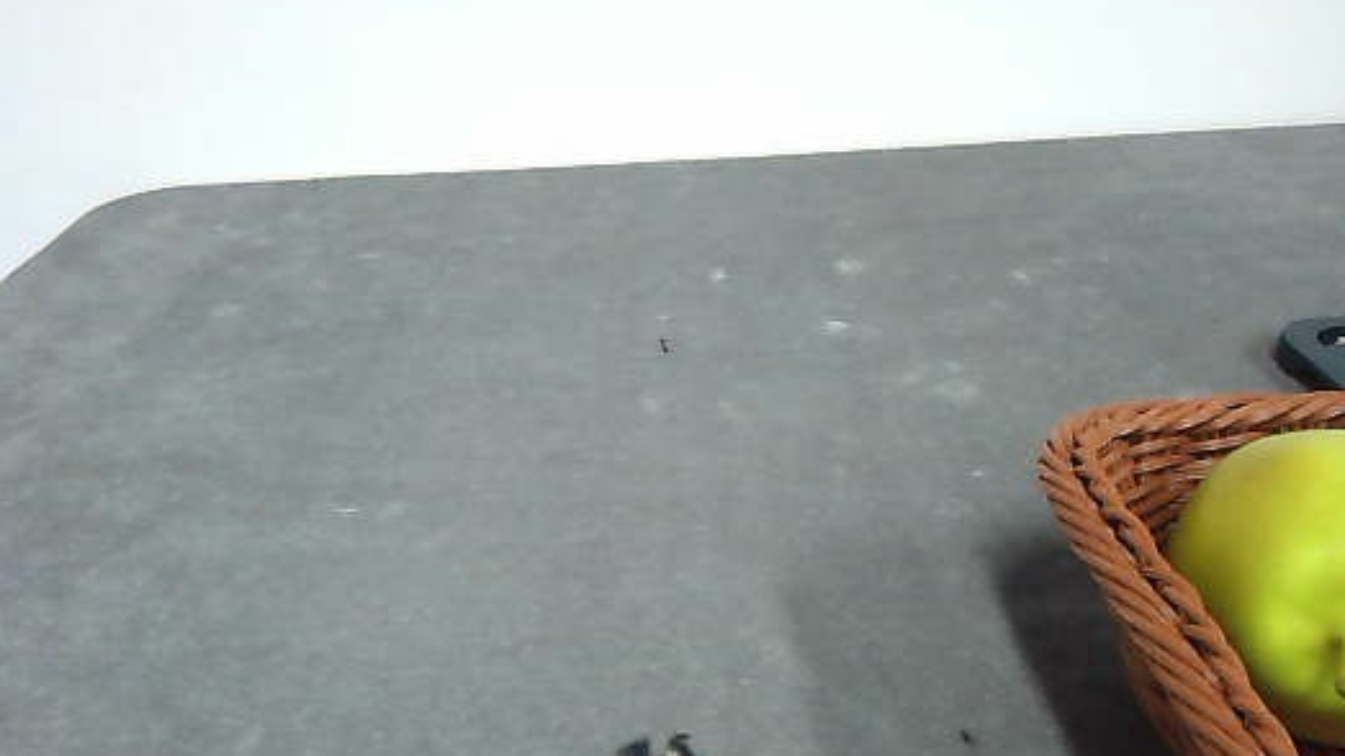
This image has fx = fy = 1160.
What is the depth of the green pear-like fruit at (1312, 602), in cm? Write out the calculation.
Physical size ≈ 6.8 cm
Edges: (1312, 430), (1312, 741)
Size in pixels = 741 − 430 = 311 px
Depth = focal length × physical size ÷ size in pixels = 1160 × 6.8 ÷ 311 = 25.4 cm
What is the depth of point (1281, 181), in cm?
65.0
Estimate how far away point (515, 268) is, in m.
0.594
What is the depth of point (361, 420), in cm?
46.1
